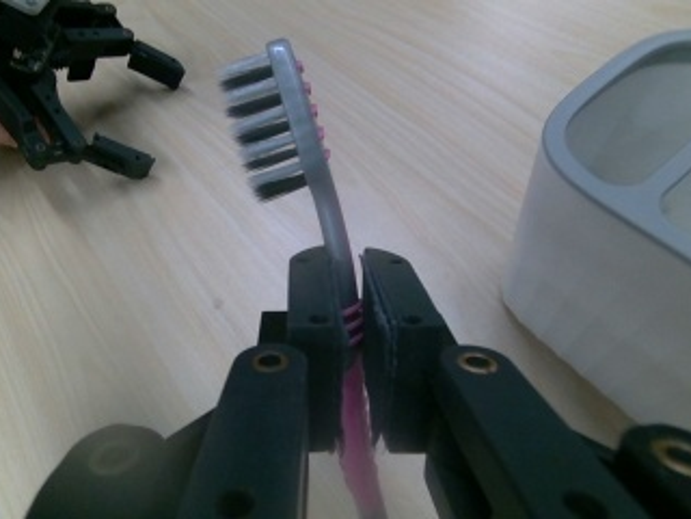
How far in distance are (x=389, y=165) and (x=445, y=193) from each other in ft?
0.130

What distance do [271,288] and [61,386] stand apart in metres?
0.129

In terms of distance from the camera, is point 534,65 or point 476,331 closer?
point 476,331

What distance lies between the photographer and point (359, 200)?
284mm

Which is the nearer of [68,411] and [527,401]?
[527,401]

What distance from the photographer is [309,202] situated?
0.288 m

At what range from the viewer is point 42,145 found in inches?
10.38

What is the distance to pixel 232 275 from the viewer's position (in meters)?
0.271

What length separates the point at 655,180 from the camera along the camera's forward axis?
0.134 meters

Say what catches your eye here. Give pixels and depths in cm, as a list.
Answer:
- toothbrush (305, 163): 9.0 cm

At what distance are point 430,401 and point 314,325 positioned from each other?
2.4 centimetres

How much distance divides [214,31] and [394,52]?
16.0cm

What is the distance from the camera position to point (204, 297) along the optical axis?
0.266 metres

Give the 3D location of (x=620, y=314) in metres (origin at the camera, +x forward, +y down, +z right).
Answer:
(0.162, 0.018, 0.090)

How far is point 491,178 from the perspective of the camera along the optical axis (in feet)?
0.913

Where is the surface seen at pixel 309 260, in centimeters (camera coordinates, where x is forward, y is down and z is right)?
(9.9, 0.0, -0.8)

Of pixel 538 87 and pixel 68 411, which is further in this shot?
pixel 538 87

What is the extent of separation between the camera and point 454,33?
341mm
